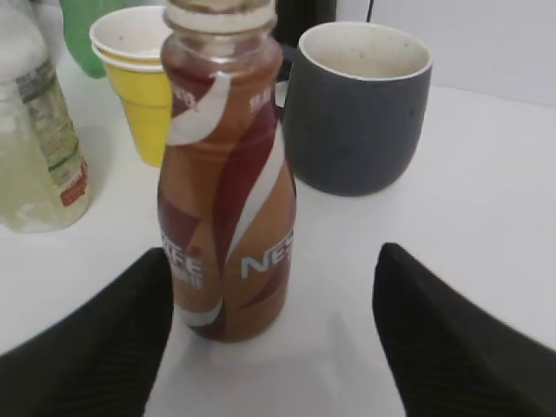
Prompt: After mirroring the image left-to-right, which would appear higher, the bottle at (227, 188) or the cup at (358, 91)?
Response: the cup

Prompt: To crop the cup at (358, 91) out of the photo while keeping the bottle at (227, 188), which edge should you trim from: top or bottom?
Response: top

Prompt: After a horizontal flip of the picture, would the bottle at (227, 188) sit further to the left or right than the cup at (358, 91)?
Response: right

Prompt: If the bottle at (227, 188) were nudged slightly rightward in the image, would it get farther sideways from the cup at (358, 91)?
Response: no

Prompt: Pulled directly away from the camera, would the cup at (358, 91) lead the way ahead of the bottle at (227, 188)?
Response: yes

